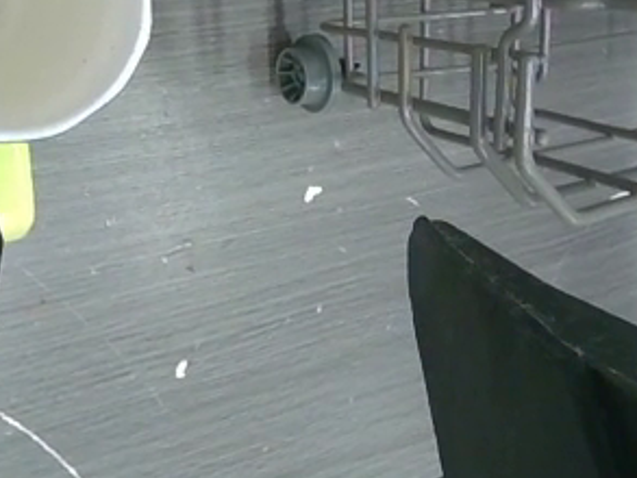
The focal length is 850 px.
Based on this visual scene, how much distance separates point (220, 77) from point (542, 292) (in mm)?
292

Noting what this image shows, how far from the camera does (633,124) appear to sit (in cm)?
55.0

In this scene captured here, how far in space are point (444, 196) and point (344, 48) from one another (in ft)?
0.36

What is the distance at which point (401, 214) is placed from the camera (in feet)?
1.52

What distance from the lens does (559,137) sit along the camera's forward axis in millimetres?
517

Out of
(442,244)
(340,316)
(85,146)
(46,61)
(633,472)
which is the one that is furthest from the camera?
(340,316)

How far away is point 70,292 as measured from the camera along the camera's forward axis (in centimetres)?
37.3

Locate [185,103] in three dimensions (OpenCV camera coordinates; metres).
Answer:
(-0.060, -0.061, 0.377)

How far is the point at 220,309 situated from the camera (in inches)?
16.48

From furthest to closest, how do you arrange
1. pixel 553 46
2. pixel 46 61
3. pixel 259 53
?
pixel 553 46 > pixel 259 53 > pixel 46 61

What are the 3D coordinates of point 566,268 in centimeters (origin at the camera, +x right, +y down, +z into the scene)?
(15.0, 1.6, 55.0)

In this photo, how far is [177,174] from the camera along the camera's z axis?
38.5 centimetres

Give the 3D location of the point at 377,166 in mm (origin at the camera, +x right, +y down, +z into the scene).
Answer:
(30, -38, 447)

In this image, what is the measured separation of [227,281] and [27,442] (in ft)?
0.38

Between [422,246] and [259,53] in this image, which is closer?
[422,246]

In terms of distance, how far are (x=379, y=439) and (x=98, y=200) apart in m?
0.23

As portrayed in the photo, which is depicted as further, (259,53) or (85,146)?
(259,53)

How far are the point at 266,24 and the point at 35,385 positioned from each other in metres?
0.19

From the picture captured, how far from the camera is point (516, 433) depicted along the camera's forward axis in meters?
0.10

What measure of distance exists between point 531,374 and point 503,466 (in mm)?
16

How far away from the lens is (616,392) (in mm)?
80

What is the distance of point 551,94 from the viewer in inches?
19.78
